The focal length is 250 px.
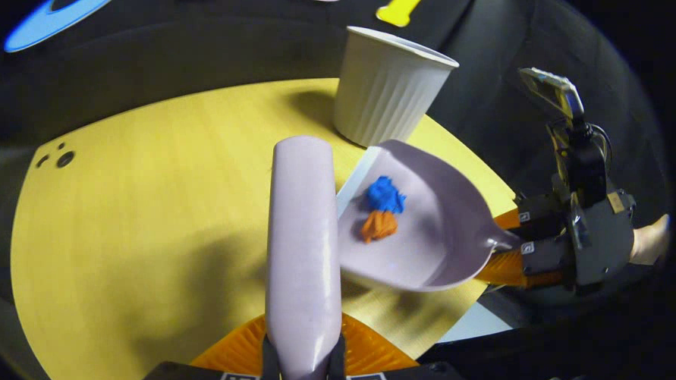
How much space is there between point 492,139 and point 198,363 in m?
0.962

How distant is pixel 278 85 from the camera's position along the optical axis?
60.4 cm

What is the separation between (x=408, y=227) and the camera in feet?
1.117

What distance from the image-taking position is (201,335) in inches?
7.63

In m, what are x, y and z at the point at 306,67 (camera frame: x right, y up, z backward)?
(-0.076, 0.395, -0.601)

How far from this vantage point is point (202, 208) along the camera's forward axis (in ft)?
0.996

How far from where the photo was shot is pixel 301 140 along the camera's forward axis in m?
0.148

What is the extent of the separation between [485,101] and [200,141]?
83.6 cm

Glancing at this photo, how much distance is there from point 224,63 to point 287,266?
0.579 m

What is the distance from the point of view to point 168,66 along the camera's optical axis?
0.378 meters

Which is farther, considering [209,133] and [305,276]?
[209,133]

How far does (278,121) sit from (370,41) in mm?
270

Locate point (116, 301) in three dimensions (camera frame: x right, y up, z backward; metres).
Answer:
(-0.270, -0.156, -0.174)

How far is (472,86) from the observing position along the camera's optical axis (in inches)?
24.94

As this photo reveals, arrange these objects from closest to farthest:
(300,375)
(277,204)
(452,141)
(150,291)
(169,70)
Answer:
(300,375) < (277,204) < (150,291) < (169,70) < (452,141)

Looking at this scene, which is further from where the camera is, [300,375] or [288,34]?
[288,34]

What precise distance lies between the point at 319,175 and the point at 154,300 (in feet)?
0.875

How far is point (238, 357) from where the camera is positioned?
0.242 feet

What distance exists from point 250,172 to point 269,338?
32.1 cm

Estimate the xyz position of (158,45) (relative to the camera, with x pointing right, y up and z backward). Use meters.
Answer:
(-0.344, 0.355, -0.308)

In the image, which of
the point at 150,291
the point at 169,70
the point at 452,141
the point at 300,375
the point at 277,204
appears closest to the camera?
the point at 300,375

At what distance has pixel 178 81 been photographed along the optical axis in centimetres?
43.3

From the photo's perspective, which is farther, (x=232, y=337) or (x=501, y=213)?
(x=501, y=213)
